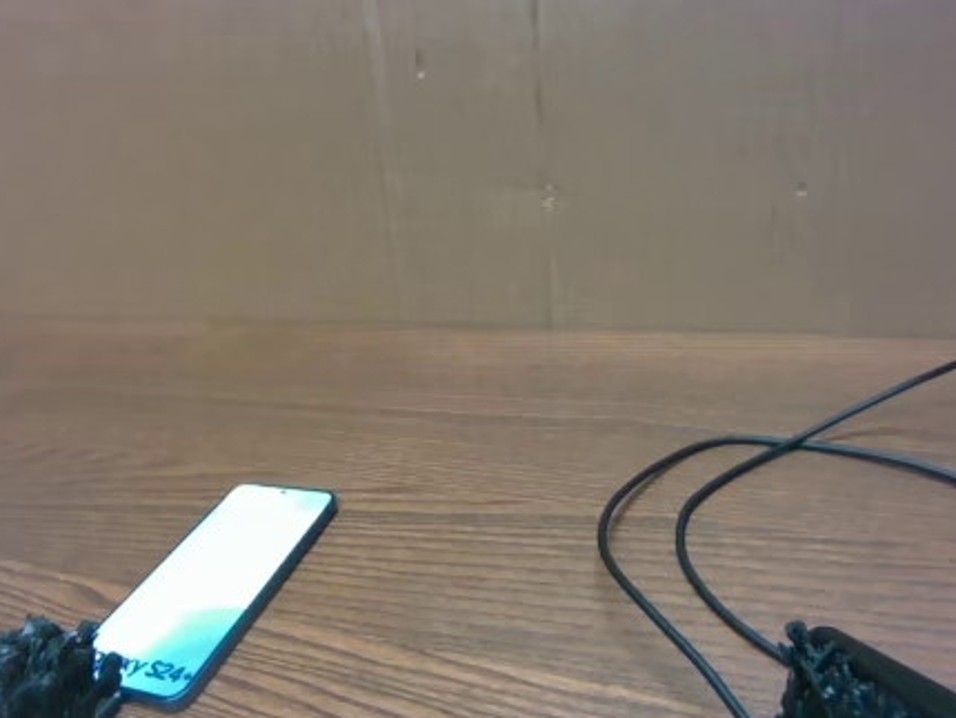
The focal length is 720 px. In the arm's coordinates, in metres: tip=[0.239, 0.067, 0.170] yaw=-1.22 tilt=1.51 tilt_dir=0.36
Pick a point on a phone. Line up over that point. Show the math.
Phone: pixel (176, 625)
Where the gripper would land: below the picture
Gap right in the picture ≈ -0.156 m
Gap up in the picture ≈ 0.192 m
Picture right, in the arm's axes = (cos(yaw), sin(yaw)) = (cos(-1.22), sin(-1.22)) = (0.344, -0.939)
Picture up, in the arm's axes = (-sin(yaw), cos(yaw)) = (0.939, 0.344)
Move = gap right × picture right + gap up × picture up = -0.156 × (0.344, -0.939) + 0.192 × (0.939, 0.344) = (0.127, 0.213) m
Goal = tip + move = (0.239, 0.067) + (0.127, 0.213) = (0.366, 0.280) m
Length of the move = √(0.127² + 0.213²) = 0.248 m
Lined up before the move (within 0.02 m)? 0.248 ≥ 0.02, so no
